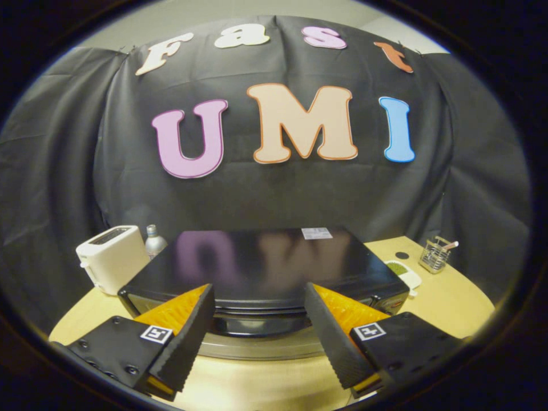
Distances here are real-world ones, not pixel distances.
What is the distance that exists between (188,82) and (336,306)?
0.814 metres

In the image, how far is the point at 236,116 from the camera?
54.6cm

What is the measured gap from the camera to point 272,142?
568 millimetres

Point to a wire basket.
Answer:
(434, 254)

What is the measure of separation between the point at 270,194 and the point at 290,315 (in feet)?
1.679

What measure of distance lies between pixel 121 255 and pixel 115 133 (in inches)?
24.01

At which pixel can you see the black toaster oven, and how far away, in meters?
[264,260], 0.222 meters

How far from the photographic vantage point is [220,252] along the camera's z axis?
239 mm

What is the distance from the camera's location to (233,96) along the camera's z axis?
52.4 centimetres

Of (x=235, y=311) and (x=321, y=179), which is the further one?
(x=321, y=179)

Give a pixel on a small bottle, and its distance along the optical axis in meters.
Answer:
[155, 240], 0.440 meters

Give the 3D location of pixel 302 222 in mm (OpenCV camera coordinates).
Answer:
(102, 70, 652)

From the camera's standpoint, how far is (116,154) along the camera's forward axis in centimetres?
55.9

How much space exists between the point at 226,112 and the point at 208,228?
1.582 feet

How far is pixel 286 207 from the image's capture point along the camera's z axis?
63.7 cm

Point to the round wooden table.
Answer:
[453,302]

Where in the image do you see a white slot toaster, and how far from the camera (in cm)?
[112,263], 33.0 cm

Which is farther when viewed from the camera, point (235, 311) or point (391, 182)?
point (391, 182)

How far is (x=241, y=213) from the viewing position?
64.6 cm

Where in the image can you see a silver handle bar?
(264, 346)

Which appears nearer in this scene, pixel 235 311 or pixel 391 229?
pixel 235 311

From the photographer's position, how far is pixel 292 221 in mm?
651

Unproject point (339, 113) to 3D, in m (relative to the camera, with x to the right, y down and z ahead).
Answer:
(0.228, -0.359, 0.539)
